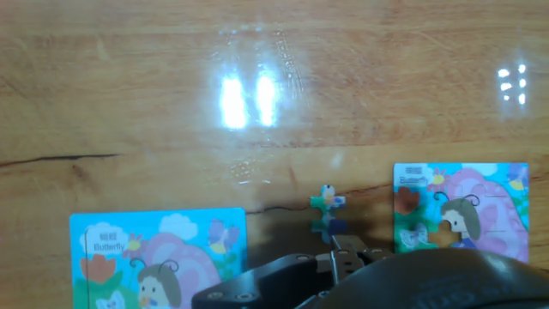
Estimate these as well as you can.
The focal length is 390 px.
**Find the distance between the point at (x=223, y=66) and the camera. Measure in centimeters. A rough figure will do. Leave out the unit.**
34

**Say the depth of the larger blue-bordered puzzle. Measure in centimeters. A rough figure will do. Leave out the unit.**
33

